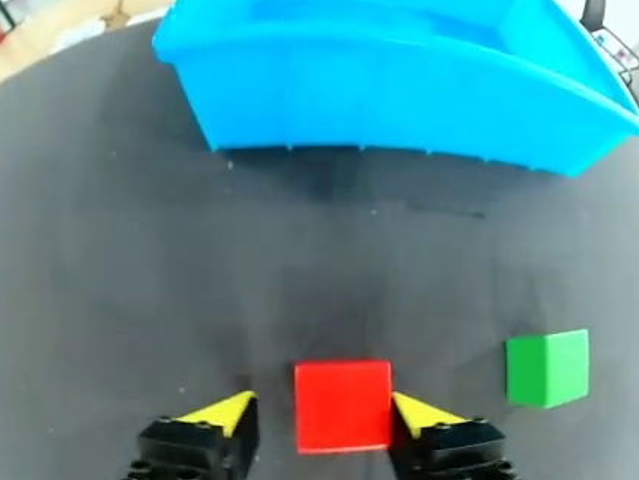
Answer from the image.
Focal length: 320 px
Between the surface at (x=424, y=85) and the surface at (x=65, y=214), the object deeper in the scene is the surface at (x=65, y=214).
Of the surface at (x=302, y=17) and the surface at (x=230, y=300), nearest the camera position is the surface at (x=230, y=300).
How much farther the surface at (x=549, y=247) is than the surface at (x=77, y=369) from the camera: 0.036 m.
